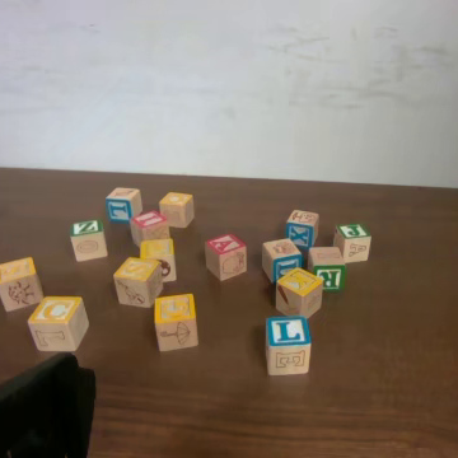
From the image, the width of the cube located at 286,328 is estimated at 3.1 cm.
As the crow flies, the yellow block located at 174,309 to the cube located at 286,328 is 9.0 cm.
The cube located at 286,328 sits 31.0 cm from the camera.
